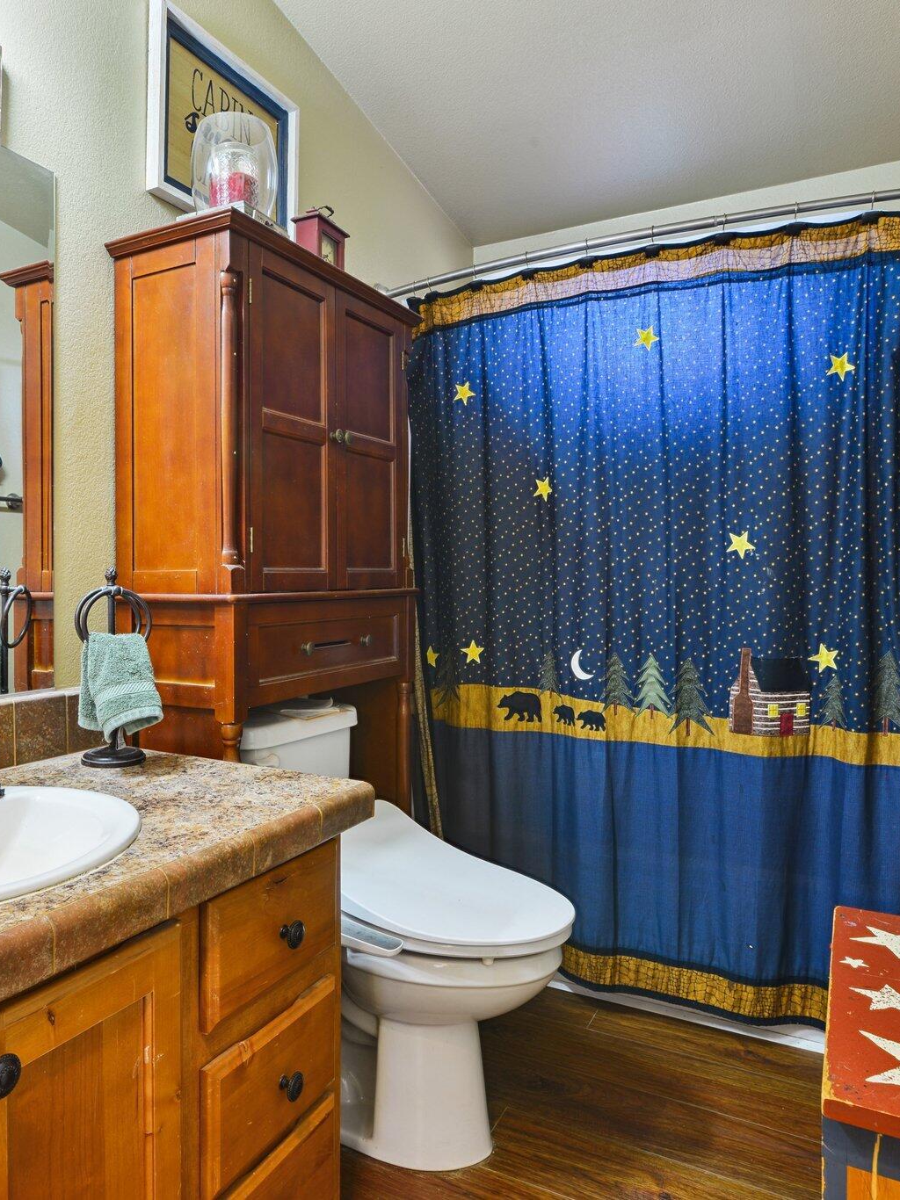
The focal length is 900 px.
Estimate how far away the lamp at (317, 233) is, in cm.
188.1
